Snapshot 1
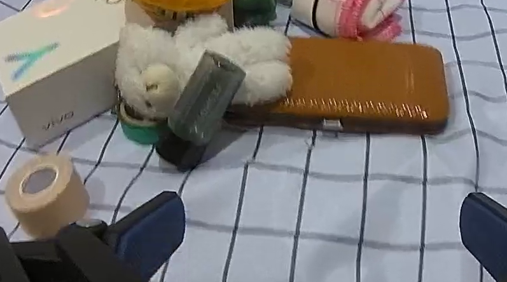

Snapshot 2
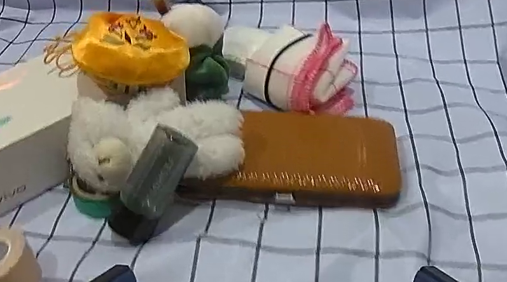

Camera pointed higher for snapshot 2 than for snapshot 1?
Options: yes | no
yes
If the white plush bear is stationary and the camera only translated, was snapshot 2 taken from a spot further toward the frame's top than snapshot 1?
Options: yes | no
yes
